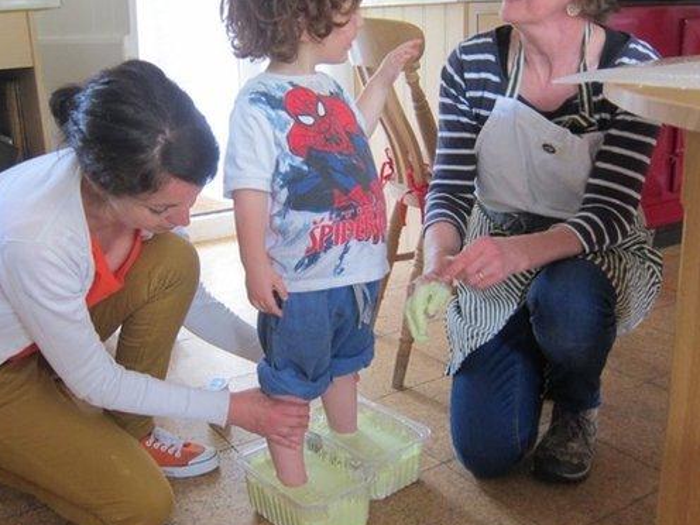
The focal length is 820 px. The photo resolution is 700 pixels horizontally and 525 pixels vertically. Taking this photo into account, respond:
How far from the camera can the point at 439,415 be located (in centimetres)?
168

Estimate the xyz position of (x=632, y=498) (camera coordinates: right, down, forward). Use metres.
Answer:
(0.46, 0.38, 1.37)

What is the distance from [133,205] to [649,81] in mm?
643

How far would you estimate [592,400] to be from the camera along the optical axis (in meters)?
1.40

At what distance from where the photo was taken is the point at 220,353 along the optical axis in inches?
80.4

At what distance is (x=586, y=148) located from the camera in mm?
1337

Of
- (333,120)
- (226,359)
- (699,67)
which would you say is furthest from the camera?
(226,359)

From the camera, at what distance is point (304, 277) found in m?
1.18

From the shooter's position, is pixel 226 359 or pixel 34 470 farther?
pixel 226 359

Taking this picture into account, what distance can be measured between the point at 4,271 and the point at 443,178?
2.43 ft

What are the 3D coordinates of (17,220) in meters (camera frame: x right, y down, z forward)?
(-0.45, -0.06, 1.09)

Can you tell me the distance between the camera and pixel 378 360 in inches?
77.0

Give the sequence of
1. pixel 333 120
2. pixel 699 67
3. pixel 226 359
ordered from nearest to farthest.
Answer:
pixel 699 67, pixel 333 120, pixel 226 359

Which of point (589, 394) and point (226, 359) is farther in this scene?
point (226, 359)

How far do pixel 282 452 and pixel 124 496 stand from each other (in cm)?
25

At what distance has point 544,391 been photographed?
1457mm

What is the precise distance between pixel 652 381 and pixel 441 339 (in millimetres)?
503

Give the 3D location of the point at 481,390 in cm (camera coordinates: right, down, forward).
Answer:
(22, 21, 138)

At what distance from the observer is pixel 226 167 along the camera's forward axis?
45.5 inches

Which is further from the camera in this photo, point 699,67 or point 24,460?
point 24,460

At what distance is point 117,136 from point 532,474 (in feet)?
2.97

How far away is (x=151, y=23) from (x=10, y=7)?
142 centimetres

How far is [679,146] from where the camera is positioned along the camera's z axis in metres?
2.68
